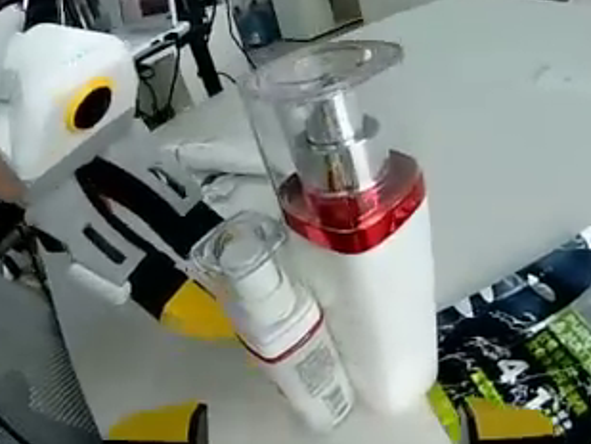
depth reading for the tall bottle at x=349, y=245 (mm): 109
the surface at x=450, y=259 or the dark sachet at x=559, y=332 farther away: surface at x=450, y=259
depth to the small bottle at x=284, y=320 (mm): 127
the surface at x=289, y=173 distance from viewpoint (mm): 116
the surface at x=433, y=391 depth from viewpoint (mm): 181
closer to viewer the surface at x=326, y=335 vs the surface at x=153, y=41: surface at x=326, y=335
